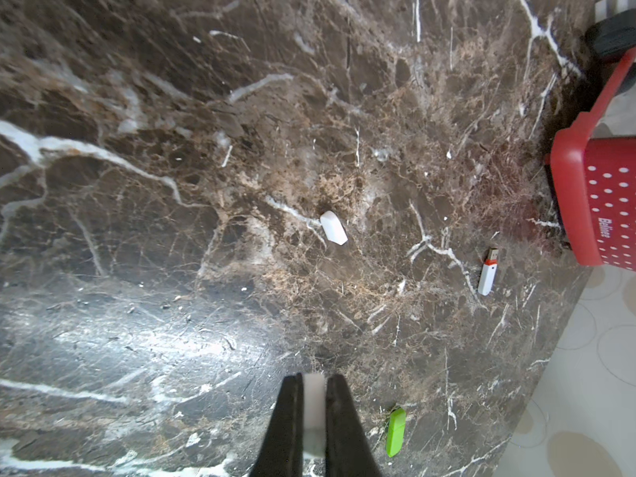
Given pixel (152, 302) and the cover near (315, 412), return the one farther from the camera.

pixel (152, 302)

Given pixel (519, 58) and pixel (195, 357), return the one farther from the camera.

pixel (519, 58)

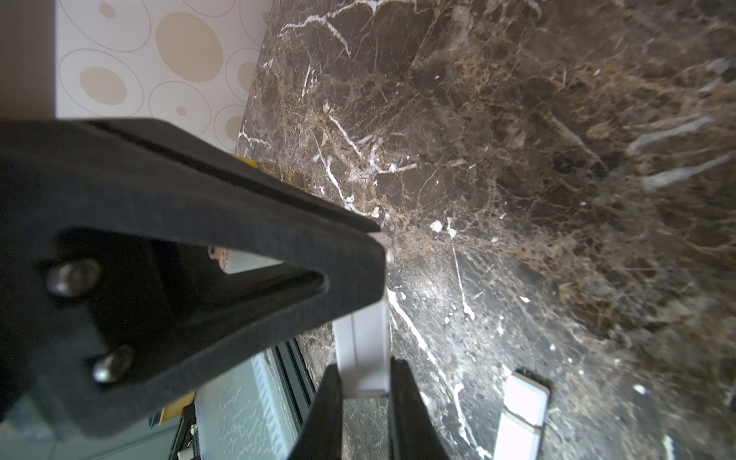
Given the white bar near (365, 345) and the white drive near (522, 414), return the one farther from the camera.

white drive

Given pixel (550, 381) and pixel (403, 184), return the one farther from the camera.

pixel (403, 184)

